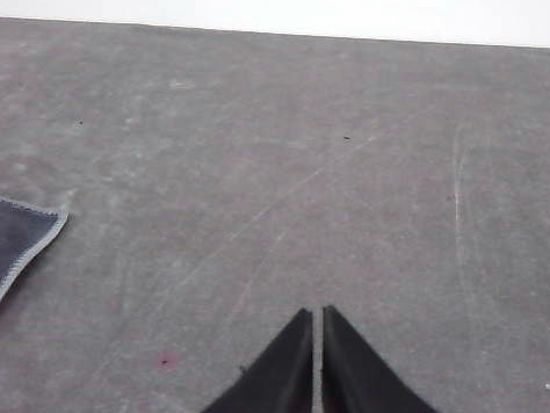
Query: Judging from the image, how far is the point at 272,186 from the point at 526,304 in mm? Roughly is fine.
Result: 188 mm
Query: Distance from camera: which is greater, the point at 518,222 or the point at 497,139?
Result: the point at 497,139
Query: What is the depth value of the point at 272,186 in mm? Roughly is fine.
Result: 387 mm
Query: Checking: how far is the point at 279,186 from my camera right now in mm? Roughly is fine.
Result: 387 mm
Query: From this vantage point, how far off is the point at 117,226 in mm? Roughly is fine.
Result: 344 mm
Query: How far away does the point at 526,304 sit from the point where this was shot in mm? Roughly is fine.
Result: 288 mm
